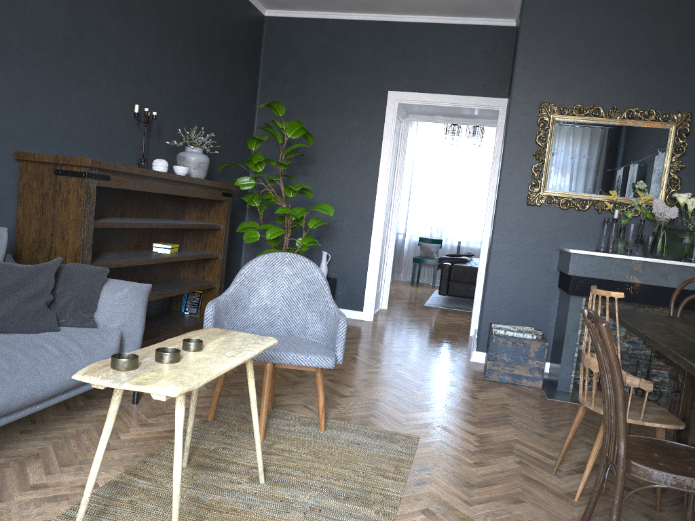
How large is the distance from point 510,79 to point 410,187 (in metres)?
5.03

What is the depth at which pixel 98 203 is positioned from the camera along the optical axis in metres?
3.81

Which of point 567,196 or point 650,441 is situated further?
point 567,196

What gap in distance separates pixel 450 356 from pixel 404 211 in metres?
5.96

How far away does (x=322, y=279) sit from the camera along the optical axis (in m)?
2.93

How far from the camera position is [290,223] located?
5180 mm

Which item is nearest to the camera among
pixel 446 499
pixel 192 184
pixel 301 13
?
pixel 446 499

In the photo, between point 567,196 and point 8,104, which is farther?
point 567,196

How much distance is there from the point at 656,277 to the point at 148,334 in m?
3.36

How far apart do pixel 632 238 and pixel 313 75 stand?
3.44 metres

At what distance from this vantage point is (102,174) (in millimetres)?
3206

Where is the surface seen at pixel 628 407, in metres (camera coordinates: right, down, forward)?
(1.08, 0.53, 2.31)

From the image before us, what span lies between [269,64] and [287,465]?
475 cm

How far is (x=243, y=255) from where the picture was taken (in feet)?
20.8

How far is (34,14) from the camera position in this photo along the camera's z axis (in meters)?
3.17

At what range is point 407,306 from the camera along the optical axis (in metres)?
7.42

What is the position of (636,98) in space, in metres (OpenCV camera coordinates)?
(2.10, -1.25, 4.39)

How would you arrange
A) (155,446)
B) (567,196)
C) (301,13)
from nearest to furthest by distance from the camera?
(155,446) → (567,196) → (301,13)

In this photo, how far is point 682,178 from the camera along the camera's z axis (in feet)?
14.3

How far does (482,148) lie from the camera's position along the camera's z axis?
33.3 feet

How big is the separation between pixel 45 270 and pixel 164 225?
59.0 inches

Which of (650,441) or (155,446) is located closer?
(650,441)

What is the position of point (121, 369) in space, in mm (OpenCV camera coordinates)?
(-611, 268, 1624)
